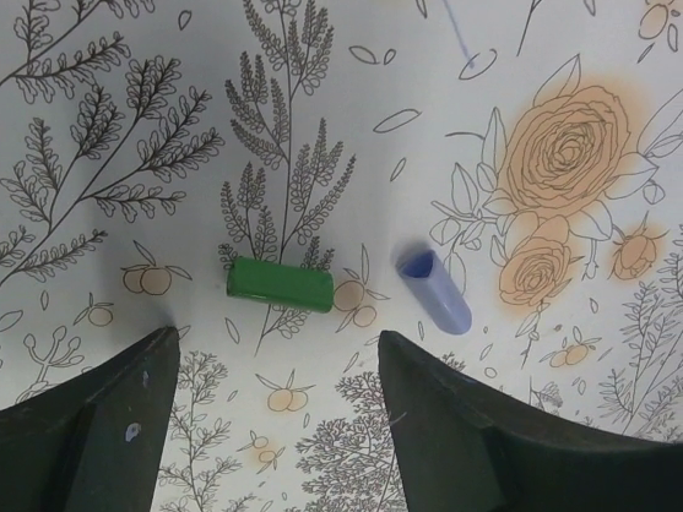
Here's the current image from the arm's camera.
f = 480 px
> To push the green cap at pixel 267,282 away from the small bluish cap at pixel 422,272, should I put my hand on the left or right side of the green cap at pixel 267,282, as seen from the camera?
right
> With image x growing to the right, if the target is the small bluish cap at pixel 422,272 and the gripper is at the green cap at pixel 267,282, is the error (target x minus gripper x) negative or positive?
positive
